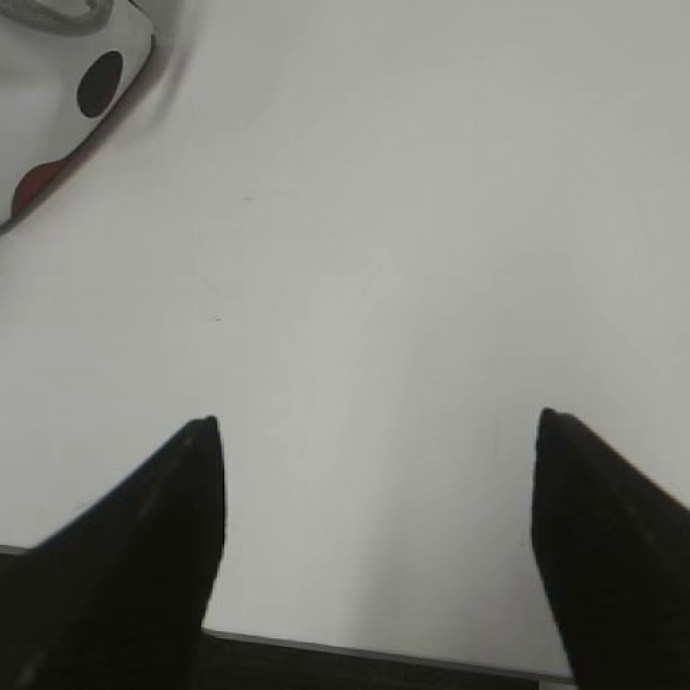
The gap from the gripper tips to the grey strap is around 38.9 cm.
